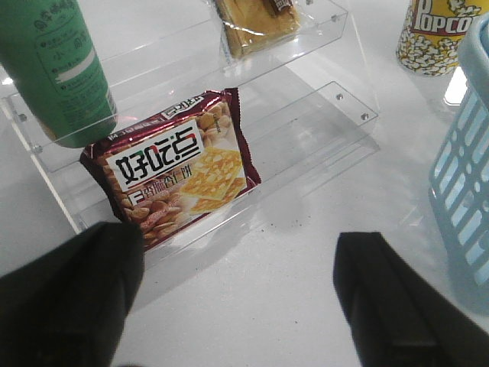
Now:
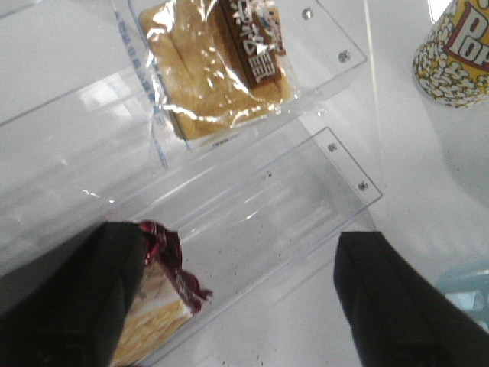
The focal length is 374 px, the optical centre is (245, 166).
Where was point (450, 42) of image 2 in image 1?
[413, 23]
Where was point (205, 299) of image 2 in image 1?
[255, 183]
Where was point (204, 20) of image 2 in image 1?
out of view
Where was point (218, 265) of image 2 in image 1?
[264, 171]
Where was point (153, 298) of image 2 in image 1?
[224, 137]
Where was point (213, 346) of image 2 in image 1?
[264, 217]
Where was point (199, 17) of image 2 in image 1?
out of view
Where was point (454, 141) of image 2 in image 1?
[434, 95]
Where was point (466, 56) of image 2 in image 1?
[425, 28]
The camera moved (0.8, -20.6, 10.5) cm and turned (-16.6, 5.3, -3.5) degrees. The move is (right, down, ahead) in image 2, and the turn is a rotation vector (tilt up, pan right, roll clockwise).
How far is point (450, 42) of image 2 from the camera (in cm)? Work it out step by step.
Match in image 1: (413, 23)
Lens distortion: small
With the camera's turn undone = (413, 23) rotated by (16.6, -5.3, 3.5) degrees = (410, -100)
Parallax in y = -100 - 42 = -142 px
Pixels from centre = -100 - 166 = -266 px
Depth = (focal length * move down - pixels from centre * move ahead) / parallax = (374 * (-20.6) - (-266) * 10.5) / (-142) = (-7704.4 - (-2793)) / (-142) = -4911.4 / (-142) = 34.6 cm
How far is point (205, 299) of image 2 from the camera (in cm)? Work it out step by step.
Match in image 1: (255, 183)
Lens distortion: small
With the camera's turn undone = (255, 183) rotated by (16.6, -5.3, 3.5) degrees = (222, 72)
Parallax in y = 72 - 299 = -227 px
Pixels from centre = 72 - 166 = -94 px
Depth = (focal length * move down - pixels from centre * move ahead) / parallax = (374 * (-20.6) - (-94) * 10.5) / (-227) = (-7704.4 - (-987)) / (-227) = -6717.4 / (-227) = 29.6 cm
